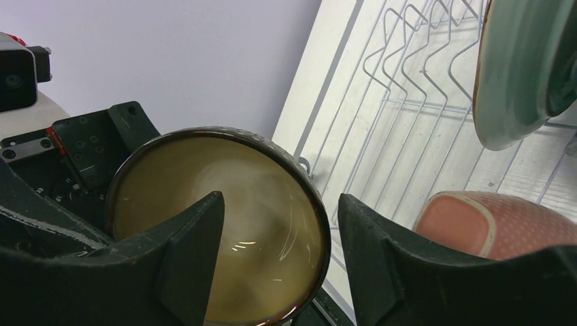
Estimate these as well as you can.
depth difference (pixel 86,110 farther than pixel 150,194): 47.5 cm
sensor-to-pixel 143,104 distance: 66.6 cm
pixel 150,194 distance from pixel 525,46: 19.9 cm
dist pixel 86,110 to pixel 253,312: 65.2 cm
sensor-to-pixel 538,112 distance: 17.7 cm
pixel 525,46 depth (from camera): 14.2 cm
pixel 352,206 distance from lens: 12.2 cm
